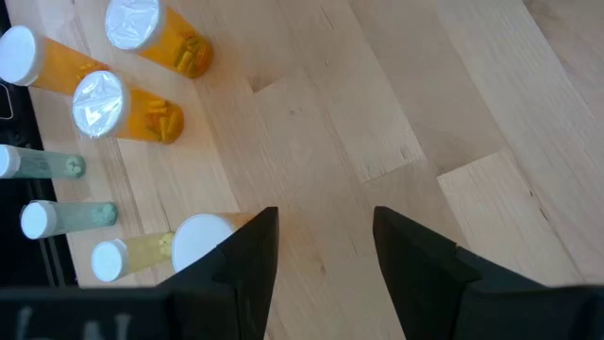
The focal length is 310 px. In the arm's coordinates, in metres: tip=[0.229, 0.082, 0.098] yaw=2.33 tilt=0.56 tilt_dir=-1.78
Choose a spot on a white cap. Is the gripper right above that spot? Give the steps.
White cap: pixel (22, 42)
Spot straight below the gripper: (369, 212)
Offset right in the picture ~ -0.245 m
Offset up in the picture ~ 0.126 m
Picture right, in the arm's axes = (cos(yaw), sin(yaw)) = (cos(2.33), sin(2.33)) = (-0.688, 0.725)
Picture up, in the arm's axes = (-sin(yaw), cos(yaw)) = (-0.725, -0.688)
Move = offset right * picture right + offset up * picture up = -0.245 * (-0.688, 0.725) + 0.126 * (-0.725, -0.688) = (0.077, -0.264) m
Target = tip + move = (0.229, 0.082) + (0.077, -0.264) = (0.306, -0.182) m
Length of the move = sqrt(0.077**2 + (-0.264)**2) = 0.275 m
Lined up (within 0.02 m)? 0.275 >= 0.02, so no
